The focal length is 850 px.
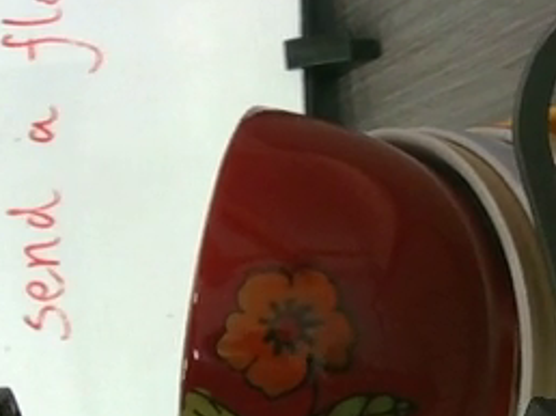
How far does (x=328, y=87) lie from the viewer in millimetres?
405

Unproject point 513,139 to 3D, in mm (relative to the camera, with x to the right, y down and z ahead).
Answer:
(47, -14, 171)

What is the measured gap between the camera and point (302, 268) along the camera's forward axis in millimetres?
157

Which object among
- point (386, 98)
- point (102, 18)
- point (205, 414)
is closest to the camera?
point (205, 414)

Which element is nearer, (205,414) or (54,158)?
(205,414)

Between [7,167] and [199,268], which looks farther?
[7,167]

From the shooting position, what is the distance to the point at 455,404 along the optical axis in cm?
16.2

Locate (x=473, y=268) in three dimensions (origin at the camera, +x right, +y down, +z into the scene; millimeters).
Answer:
(39, 12, 169)

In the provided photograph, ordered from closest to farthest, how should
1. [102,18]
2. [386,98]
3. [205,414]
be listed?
[205,414] → [386,98] → [102,18]

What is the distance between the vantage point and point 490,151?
7.57 inches

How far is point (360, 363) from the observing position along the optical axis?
0.507 feet

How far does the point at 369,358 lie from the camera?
15.5 cm

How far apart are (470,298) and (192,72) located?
27.2 centimetres

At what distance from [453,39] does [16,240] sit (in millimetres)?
242

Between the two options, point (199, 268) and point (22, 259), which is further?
point (22, 259)

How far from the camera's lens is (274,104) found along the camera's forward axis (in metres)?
0.395

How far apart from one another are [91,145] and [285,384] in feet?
0.988

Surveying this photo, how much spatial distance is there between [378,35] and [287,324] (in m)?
0.259

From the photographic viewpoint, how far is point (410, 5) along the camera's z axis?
14.58 inches

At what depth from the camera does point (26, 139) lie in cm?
44.6

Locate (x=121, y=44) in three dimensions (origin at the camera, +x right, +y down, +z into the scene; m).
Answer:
(-0.076, -0.079, 0.430)

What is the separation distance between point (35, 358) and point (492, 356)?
319 mm

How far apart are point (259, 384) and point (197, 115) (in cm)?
27.2
